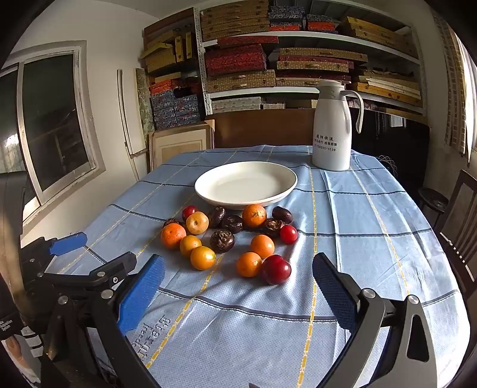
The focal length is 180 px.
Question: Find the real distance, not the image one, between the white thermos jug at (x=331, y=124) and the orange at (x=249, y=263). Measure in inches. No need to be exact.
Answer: 19

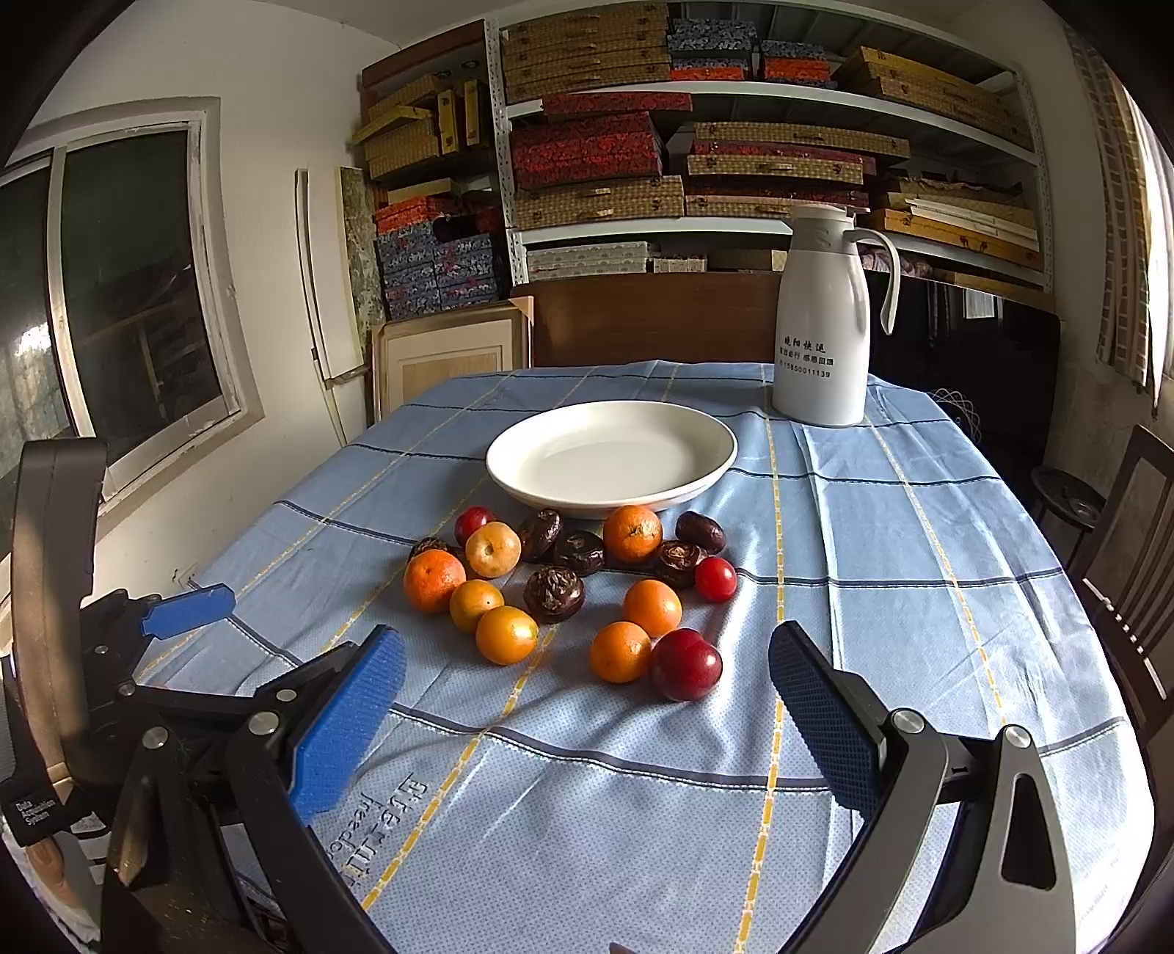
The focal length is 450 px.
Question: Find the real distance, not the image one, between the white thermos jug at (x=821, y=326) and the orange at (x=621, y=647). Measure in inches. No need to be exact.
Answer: 19

